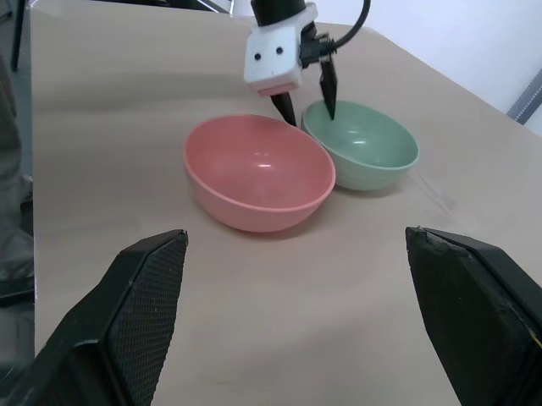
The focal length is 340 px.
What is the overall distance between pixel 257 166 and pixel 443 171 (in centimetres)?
25.4

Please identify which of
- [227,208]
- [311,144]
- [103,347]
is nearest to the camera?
[103,347]

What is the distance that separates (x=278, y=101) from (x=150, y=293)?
0.322 meters

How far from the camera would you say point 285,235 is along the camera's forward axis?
0.296 meters

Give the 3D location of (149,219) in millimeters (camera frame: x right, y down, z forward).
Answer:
(-98, 14, 279)

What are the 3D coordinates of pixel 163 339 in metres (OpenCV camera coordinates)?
(-0.025, 0.033, 0.080)

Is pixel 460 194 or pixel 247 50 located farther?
pixel 460 194

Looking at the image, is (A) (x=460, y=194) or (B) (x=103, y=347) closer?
(B) (x=103, y=347)

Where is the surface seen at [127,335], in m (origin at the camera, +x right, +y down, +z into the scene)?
(-0.026, 0.025, 0.062)

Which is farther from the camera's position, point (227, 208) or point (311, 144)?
point (311, 144)

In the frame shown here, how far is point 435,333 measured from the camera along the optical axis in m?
0.081

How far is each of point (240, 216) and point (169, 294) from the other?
0.178 meters

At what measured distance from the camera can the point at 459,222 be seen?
36.4 cm

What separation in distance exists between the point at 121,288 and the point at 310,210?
21.7 centimetres

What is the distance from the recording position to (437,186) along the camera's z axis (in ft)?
1.325

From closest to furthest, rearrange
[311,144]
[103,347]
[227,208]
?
[103,347]
[227,208]
[311,144]

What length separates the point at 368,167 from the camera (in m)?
0.318

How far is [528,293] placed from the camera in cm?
6.1

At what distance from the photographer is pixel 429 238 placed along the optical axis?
0.288 ft

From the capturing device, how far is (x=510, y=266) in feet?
0.224

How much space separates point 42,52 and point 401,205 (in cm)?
48.4

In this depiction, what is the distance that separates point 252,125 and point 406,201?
18.7 centimetres

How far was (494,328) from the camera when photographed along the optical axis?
0.202ft
